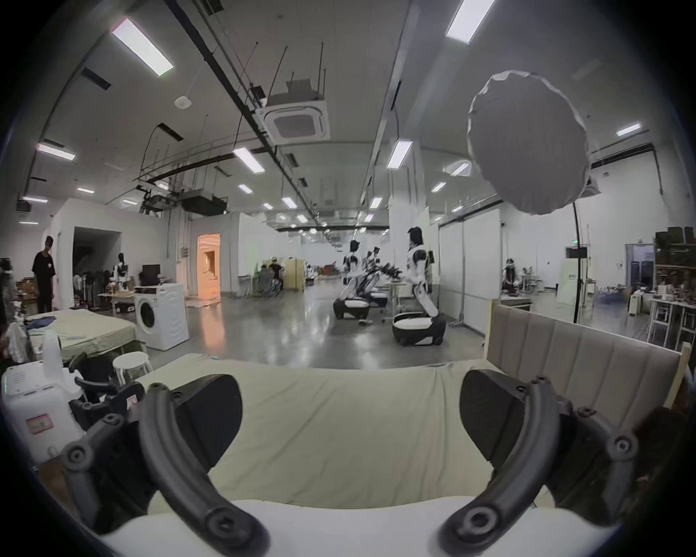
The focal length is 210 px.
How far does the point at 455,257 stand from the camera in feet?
11.620

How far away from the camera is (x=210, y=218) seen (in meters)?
6.647

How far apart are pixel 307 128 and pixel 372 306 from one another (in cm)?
420.0

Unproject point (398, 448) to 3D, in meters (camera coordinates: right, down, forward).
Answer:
(0.161, 0.537, 0.498)

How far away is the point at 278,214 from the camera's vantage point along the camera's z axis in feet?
27.427

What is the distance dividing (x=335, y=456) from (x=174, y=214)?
8838 millimetres

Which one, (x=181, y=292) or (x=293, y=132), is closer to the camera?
(x=181, y=292)

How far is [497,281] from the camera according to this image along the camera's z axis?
228.7 centimetres

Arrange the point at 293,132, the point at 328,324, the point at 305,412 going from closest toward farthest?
1. the point at 305,412
2. the point at 293,132
3. the point at 328,324

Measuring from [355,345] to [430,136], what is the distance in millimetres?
6494

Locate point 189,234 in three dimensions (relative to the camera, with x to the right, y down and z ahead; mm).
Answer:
(-6257, -1736, 6484)

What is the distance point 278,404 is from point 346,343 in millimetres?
2110

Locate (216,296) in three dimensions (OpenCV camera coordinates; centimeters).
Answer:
(-493.3, 65.2, 675.2)

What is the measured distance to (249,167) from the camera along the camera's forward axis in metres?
4.076

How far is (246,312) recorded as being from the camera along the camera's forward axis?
4664mm

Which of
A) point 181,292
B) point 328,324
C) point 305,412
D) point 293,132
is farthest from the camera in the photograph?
point 328,324

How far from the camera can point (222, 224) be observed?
6.689 meters

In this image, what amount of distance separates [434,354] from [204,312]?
512.0 centimetres

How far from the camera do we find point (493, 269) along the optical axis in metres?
2.380

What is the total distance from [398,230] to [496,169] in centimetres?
535.0

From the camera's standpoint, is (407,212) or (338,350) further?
(407,212)

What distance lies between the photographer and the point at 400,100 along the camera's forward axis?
12.152 ft

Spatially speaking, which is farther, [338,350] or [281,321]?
[281,321]
